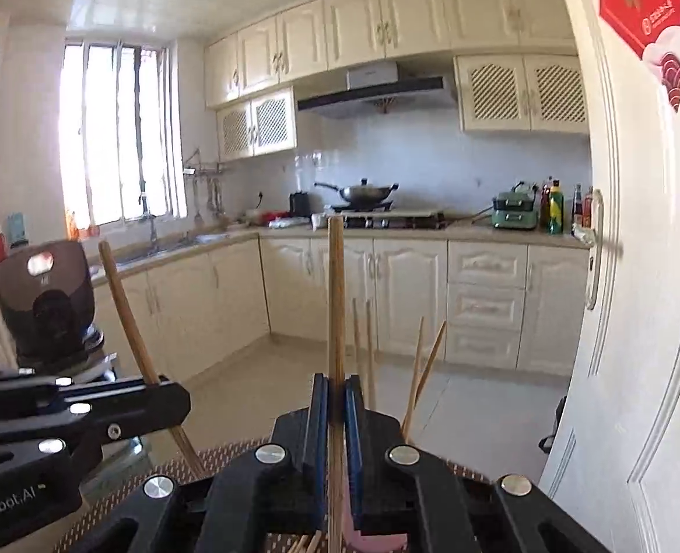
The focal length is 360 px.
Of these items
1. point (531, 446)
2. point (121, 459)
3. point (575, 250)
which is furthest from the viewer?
point (575, 250)

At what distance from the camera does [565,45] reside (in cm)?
124.9

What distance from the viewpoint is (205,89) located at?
2372mm

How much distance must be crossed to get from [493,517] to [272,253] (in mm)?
2212

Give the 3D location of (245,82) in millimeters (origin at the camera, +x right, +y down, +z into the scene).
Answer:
(-638, -1350, 2178)

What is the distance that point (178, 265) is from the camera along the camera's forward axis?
5.594 ft

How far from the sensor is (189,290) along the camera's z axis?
1774 millimetres

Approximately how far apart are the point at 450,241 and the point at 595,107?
1163 millimetres

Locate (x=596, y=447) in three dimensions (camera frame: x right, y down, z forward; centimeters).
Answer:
(46.4, 29.5, 47.0)

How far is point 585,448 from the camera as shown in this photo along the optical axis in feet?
1.736

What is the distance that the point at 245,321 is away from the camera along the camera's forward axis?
2170 mm

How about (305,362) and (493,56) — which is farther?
(305,362)

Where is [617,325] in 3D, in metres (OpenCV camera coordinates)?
(0.483, 0.077, 0.486)

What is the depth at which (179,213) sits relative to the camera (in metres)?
2.333

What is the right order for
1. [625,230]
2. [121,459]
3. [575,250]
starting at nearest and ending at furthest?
1. [625,230]
2. [121,459]
3. [575,250]

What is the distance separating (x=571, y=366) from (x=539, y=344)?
221 mm

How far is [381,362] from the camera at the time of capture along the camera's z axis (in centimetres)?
198.2

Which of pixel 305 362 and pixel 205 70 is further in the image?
pixel 205 70

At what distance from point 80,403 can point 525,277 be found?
1.717 metres

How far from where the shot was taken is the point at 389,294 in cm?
190.0

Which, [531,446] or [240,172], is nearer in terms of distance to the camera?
[531,446]

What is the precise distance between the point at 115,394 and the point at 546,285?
1726mm

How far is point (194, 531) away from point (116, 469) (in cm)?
104.8
